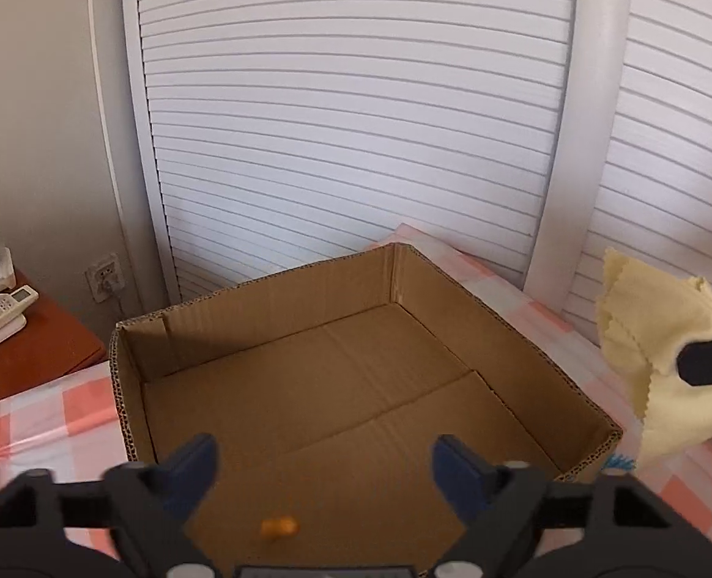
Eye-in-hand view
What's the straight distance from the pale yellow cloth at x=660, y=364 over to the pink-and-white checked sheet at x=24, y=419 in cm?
43.1
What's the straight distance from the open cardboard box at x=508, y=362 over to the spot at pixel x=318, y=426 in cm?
14.3
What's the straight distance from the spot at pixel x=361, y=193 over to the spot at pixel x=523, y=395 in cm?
38.4
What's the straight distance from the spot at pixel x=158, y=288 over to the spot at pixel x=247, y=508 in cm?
85.8
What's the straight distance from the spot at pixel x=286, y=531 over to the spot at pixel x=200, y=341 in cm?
16.8
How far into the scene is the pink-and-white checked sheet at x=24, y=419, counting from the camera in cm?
29.8
